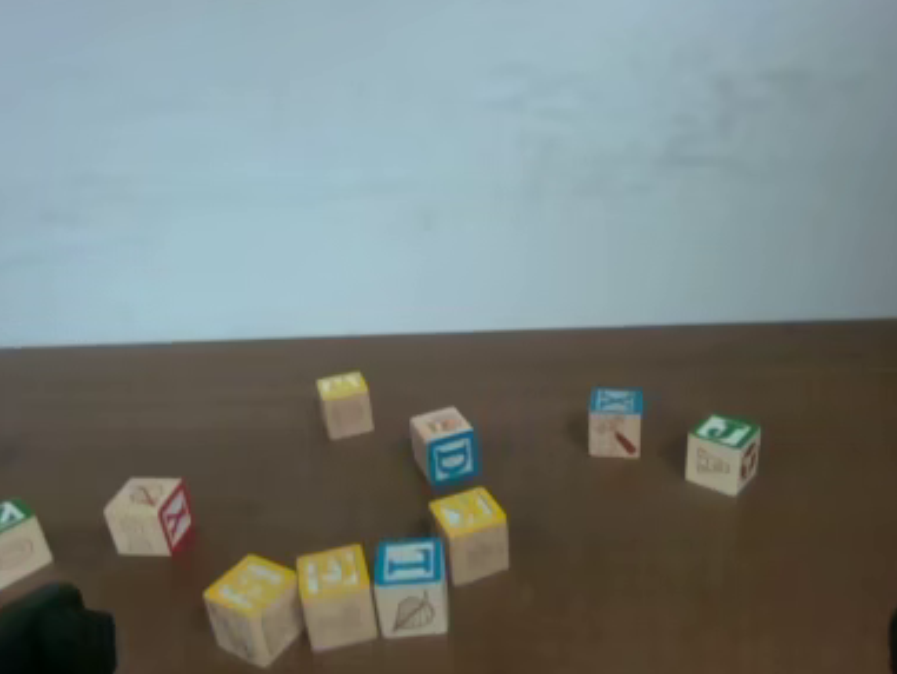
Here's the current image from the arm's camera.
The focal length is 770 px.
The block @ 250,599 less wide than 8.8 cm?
yes
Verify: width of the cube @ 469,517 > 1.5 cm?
yes
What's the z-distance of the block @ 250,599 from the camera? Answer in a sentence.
The depth of the block @ 250,599 is 32.9 cm.
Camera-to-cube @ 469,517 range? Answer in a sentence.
By my estimate, the cube @ 469,517 is 37.0 cm from the camera.
